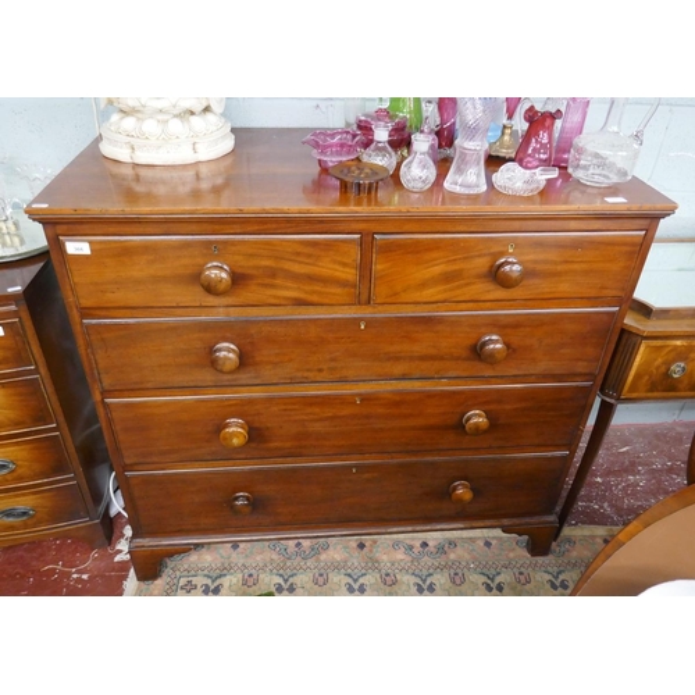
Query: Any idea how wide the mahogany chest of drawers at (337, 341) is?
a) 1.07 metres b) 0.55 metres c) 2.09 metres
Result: a
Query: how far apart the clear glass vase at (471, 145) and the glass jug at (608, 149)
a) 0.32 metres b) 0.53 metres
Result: a
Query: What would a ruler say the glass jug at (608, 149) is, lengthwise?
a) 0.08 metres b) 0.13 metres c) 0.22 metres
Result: c
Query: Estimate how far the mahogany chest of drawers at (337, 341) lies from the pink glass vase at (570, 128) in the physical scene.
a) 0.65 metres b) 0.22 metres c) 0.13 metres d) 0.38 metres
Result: a
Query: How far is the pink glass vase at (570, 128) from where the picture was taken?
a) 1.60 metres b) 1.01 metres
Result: a
